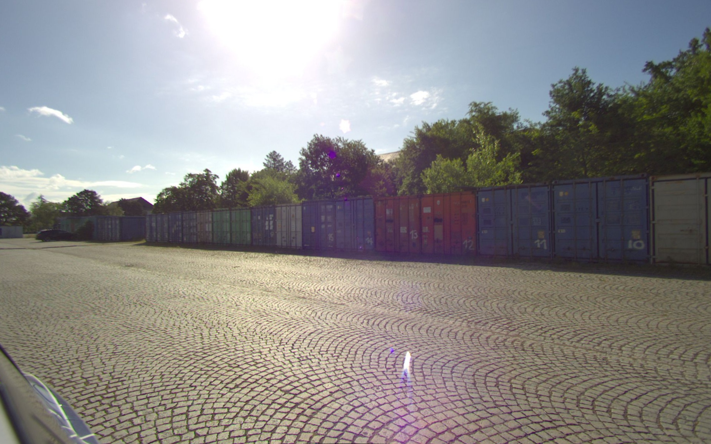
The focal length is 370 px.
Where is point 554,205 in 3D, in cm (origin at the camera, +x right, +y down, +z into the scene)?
(679, -48, 1224)

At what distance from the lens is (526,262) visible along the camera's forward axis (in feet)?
41.5

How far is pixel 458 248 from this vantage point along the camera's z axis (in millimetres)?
14432

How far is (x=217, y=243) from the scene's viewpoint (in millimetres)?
26509

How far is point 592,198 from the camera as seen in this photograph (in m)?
11.5

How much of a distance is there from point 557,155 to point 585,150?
8.50ft

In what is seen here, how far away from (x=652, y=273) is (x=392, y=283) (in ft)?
22.6

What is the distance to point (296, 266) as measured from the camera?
44.8 feet

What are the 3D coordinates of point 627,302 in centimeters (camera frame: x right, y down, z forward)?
(495, 142, 658)

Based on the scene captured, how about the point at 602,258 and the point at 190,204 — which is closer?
the point at 602,258

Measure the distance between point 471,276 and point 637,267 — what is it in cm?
513

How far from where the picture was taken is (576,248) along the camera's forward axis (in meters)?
11.9

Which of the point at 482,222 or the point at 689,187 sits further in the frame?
the point at 482,222

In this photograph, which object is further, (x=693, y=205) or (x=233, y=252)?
(x=233, y=252)

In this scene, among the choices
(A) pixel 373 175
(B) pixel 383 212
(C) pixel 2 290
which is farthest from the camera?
(A) pixel 373 175

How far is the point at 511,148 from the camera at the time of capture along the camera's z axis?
3457 cm

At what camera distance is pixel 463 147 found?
37.2 m

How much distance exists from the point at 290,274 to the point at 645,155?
30.5m

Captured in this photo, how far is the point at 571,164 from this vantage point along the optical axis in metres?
25.7

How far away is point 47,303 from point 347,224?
12380mm

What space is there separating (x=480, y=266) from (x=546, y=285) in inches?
152

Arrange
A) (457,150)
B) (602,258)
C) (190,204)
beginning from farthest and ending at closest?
1. (190,204)
2. (457,150)
3. (602,258)

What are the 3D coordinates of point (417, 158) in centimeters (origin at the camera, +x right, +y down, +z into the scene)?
(681, -607, 3730)
